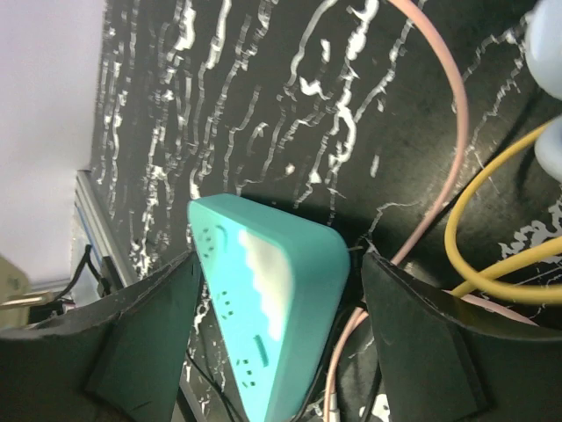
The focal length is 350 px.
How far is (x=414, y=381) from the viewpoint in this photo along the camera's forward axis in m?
0.090

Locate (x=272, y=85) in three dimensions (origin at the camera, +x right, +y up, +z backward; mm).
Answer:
(-7, 81, -215)

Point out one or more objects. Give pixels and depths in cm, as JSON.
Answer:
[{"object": "teal power strip", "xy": [272, 290], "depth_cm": 15.7}]

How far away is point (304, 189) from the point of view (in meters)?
0.201

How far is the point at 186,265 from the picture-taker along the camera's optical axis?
0.130m

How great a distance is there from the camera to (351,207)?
17.7 centimetres

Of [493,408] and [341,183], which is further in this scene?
[341,183]

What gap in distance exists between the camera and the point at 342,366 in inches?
7.50

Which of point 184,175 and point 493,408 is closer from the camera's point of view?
point 493,408

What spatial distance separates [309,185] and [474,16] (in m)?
0.107

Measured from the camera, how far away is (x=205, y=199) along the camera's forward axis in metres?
0.235

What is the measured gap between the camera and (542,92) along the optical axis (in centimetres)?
11.5

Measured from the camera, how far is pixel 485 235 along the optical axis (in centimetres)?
13.2

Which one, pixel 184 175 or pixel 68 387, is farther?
pixel 184 175

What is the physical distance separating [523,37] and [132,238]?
16.83 inches

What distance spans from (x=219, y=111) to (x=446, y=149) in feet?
0.578

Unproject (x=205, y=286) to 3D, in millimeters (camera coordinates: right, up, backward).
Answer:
(-68, -62, -299)

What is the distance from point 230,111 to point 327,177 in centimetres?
10.5
